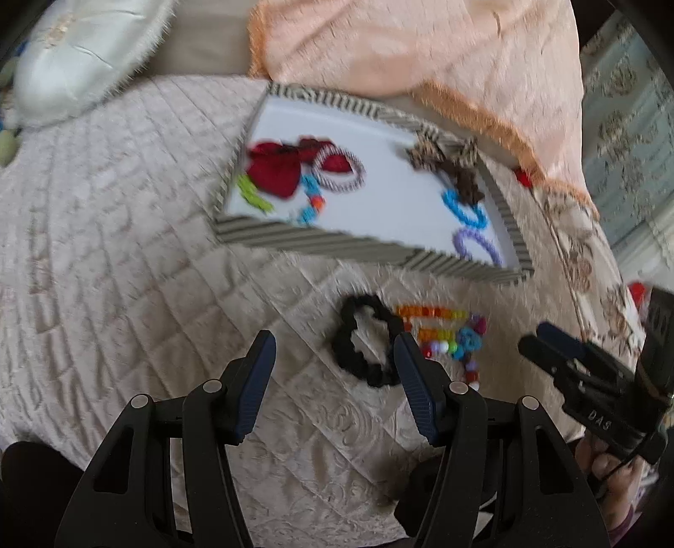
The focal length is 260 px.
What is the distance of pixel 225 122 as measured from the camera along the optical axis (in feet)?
0.82

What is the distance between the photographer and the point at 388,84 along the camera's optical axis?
13.50 inches

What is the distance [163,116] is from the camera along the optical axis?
0.23 meters

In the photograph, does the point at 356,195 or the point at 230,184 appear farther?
the point at 356,195

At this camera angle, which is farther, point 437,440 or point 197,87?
point 197,87

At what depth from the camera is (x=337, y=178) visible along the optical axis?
0.24 m

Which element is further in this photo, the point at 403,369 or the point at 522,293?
the point at 522,293

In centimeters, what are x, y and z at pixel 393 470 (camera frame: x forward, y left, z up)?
(14.0, -4.1, -13.4)

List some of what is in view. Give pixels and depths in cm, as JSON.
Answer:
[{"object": "black scrunchie", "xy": [364, 346], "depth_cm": 17.8}, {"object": "striped tray", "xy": [320, 243], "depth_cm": 18.4}]

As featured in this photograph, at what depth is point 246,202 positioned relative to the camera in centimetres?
20.0

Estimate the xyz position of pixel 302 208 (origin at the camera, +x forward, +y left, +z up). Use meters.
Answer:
(0.214, 0.027, 0.058)

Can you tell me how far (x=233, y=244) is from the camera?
18.3 centimetres

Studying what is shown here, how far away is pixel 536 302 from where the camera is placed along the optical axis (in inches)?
10.79

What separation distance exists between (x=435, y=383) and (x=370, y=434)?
98mm

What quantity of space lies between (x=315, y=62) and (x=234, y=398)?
0.45m

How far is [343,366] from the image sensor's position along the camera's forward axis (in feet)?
0.52

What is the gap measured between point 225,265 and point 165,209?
79 millimetres

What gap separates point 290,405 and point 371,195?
0.20 metres
